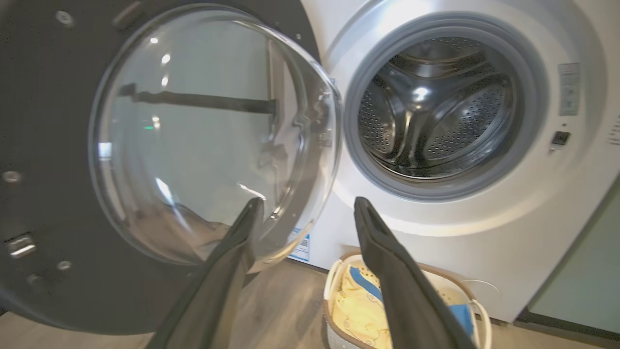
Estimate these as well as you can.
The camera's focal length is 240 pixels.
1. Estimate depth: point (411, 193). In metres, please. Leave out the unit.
0.516
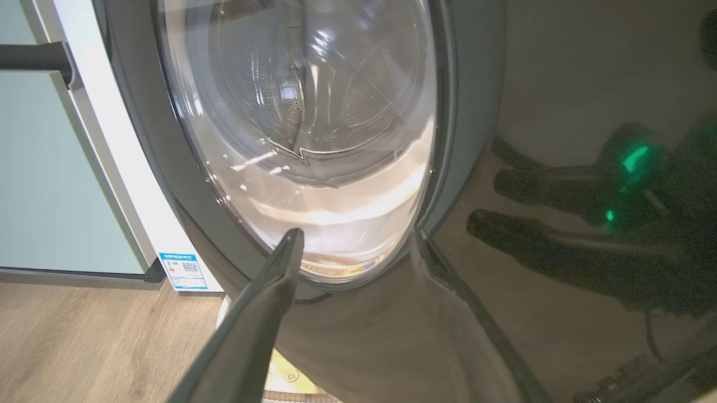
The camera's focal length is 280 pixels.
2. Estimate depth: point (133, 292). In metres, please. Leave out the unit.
0.599
